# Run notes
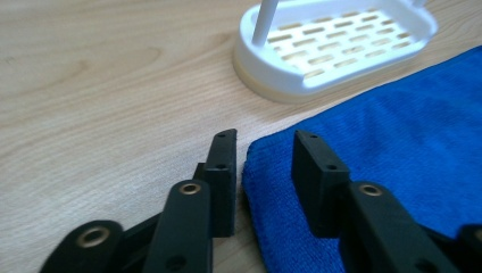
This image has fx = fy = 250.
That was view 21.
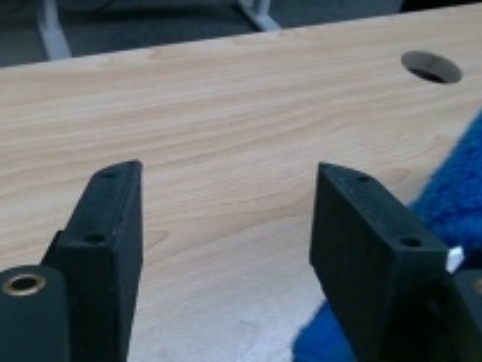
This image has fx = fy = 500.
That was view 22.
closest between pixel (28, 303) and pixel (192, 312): Pixel (28, 303)
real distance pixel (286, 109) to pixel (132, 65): 11.6 centimeters
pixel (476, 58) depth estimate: 45.6 centimeters
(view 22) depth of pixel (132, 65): 35.8 centimeters
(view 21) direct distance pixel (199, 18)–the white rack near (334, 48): 9.9 centimeters
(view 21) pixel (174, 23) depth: 17.1 centimeters
